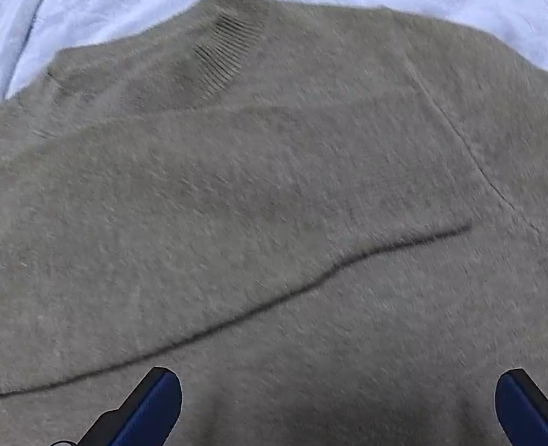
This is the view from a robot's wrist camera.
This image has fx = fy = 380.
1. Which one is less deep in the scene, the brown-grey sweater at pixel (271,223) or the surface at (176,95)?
brown-grey sweater at pixel (271,223)
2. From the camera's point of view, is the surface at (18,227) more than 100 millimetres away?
Yep.
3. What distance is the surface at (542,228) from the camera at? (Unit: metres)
0.163
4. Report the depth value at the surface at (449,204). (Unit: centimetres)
17.3
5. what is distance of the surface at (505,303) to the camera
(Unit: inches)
6.0
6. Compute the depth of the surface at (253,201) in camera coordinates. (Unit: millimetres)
183
